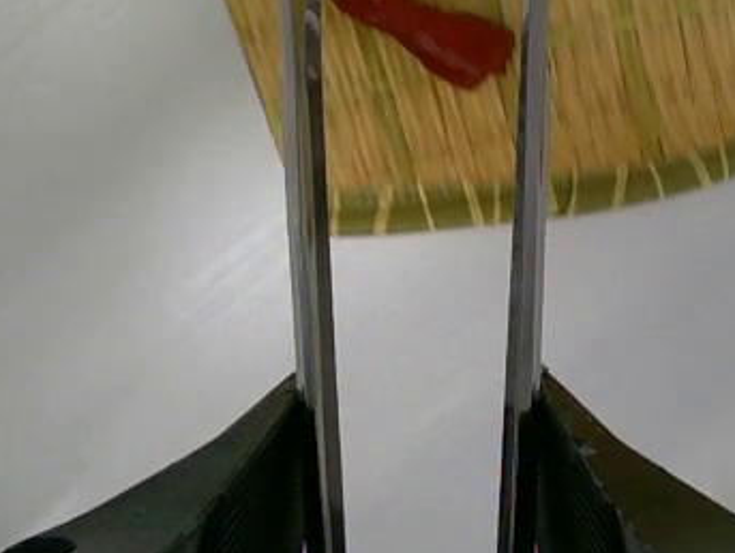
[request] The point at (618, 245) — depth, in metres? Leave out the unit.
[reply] 0.329
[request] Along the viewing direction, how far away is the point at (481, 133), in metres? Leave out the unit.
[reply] 0.293
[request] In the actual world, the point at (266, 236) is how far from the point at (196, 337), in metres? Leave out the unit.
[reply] 0.054
